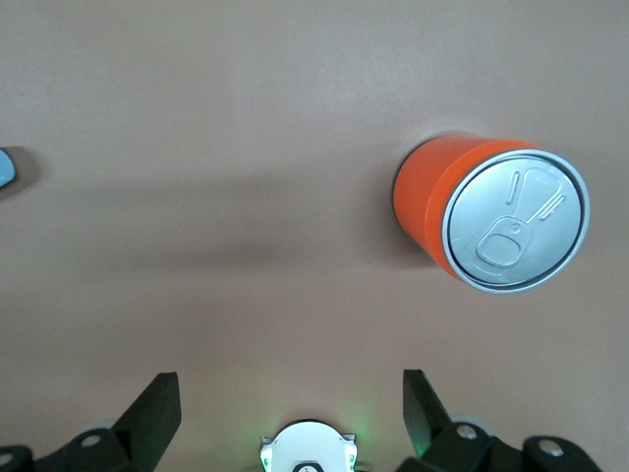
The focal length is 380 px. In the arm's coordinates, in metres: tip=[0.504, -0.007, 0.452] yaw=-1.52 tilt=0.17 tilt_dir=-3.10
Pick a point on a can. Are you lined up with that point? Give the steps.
Can: at (496, 208)
Where the gripper would land: (307, 194)
Offset right in the picture: about 0.210 m
Offset up in the picture: about 0.016 m, after correcting for the viewing angle (in raw pixels, the point is below the landing spot)
Picture right, in the arm's axes = (cos(yaw), sin(yaw)) = (cos(-1.52), sin(-1.52)) = (0.051, -0.999)
Picture up, in the arm's axes = (-sin(yaw), cos(yaw)) = (0.999, 0.051)
Move = offset right * picture right + offset up * picture up = 0.210 * (0.051, -0.999) + 0.016 * (0.999, 0.051) = (0.027, -0.209) m
Goal = tip + move = (0.504, -0.007) + (0.027, -0.209) = (0.531, -0.216) m
Distance to move = sqrt(0.027^2 + (-0.209)^2) = 0.211 m
Lined up (within 0.02 m)? 0.211 >= 0.02, so no
